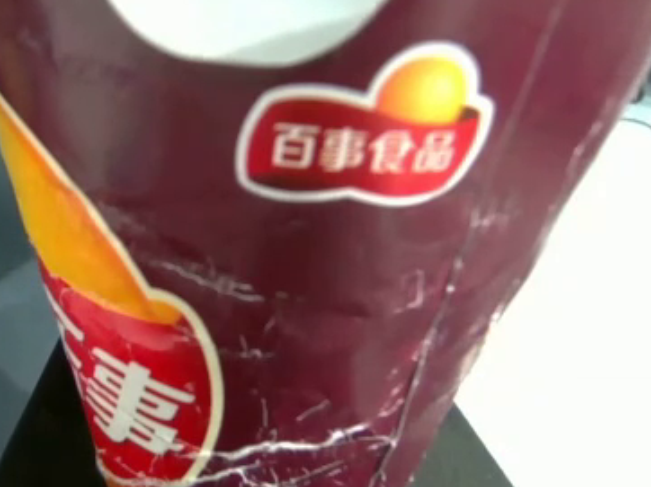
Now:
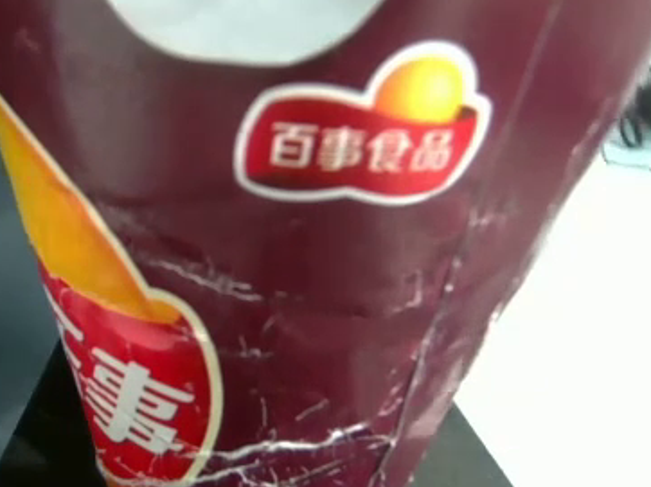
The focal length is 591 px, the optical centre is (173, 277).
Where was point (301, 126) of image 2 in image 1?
moved
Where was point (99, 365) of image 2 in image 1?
on the gripper
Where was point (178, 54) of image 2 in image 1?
moved
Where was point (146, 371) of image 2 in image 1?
on the gripper
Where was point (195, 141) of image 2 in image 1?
on the gripper
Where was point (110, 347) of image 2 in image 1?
on the gripper
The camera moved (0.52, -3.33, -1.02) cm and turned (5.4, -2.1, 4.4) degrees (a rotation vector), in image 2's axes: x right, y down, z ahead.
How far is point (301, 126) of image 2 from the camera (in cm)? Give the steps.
In image 1: it moved, so can't triangulate
Depth ~ 3.9 cm
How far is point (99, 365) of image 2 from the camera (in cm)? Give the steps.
In image 1: it moves with the camera, so can't triangulate
Depth ~ 5.5 cm
